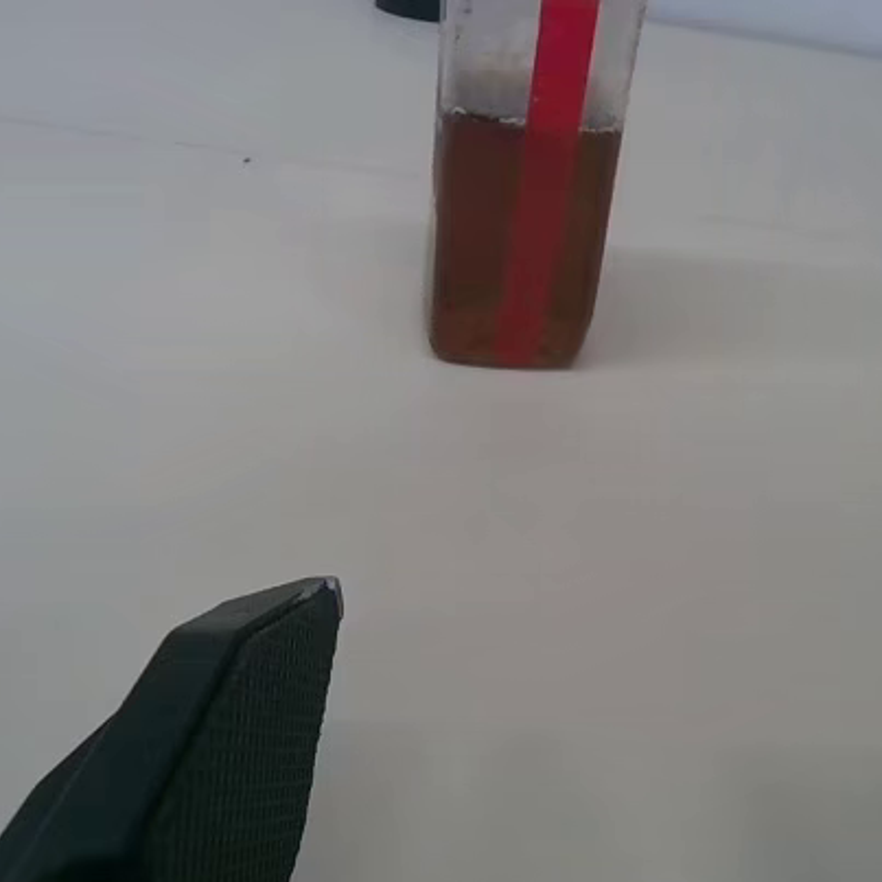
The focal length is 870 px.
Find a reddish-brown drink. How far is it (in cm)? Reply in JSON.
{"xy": [484, 250], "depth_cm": 20.8}
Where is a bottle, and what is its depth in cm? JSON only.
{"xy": [528, 178], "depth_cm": 19.9}
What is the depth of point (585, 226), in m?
0.207
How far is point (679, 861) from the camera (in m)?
0.119
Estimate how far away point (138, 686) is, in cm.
7.0
